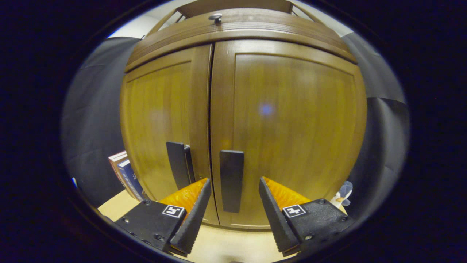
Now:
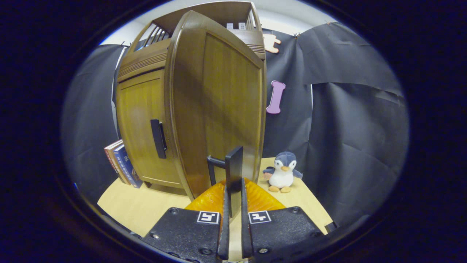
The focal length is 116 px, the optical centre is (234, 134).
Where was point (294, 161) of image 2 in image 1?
[350, 191]
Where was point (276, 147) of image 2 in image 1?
hidden
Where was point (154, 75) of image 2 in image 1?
[181, 54]
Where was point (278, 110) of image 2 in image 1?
hidden
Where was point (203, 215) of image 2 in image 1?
on the gripper
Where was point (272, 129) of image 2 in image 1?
hidden
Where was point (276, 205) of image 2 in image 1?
on the gripper
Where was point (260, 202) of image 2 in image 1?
on the gripper
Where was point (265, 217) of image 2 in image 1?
on the gripper
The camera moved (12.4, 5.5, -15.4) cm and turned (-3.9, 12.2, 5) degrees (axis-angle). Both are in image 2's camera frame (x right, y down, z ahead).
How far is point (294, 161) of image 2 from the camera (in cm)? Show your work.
Match in image 1: (350, 191)
Lens distortion: too large to triangulate
Estimated depth ~ 44.3 cm
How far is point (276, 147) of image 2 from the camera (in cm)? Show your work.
Match in image 1: hidden, so can't triangulate
Estimated depth ~ 99.5 cm
